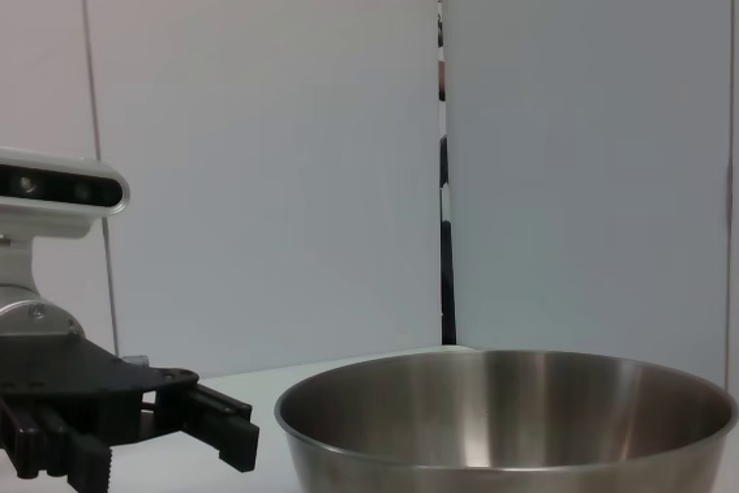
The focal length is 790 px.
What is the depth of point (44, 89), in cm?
77.8
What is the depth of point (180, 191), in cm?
85.1
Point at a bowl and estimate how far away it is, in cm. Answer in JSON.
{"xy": [492, 488], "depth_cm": 28.6}
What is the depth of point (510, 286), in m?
0.906
